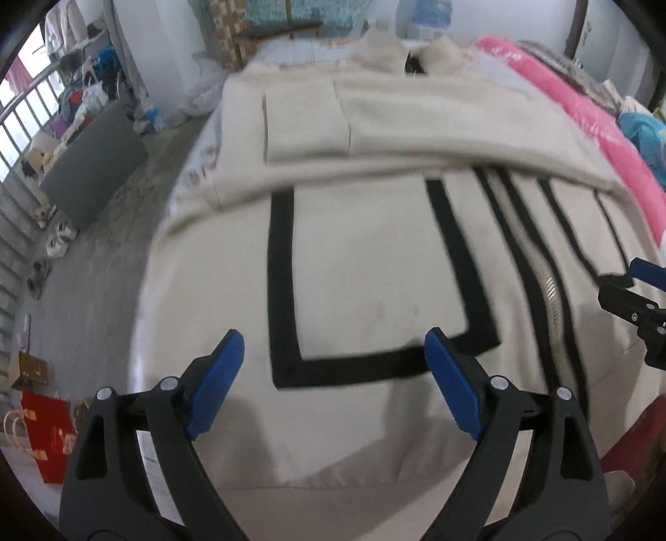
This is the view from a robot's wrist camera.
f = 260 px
Depth reading at the cream jacket at (375, 258)? 0.140 m.
Depth reading at the spot at pixel (498, 327)? 0.114 m.
Depth reading at the bed at (195, 166)? 0.194 m.
Depth reading at the spot at pixel (535, 256)? 0.132 m.
Depth reading at the spot at pixel (375, 209)? 0.155 m.
Depth reading at the spot at pixel (137, 248)? 0.742 m.
I need to know if the spot at pixel (320, 447) is closer than 0.22 m to the camera. yes
What's the camera depth reading for the spot at pixel (374, 296)? Somewhere near 0.129 m.
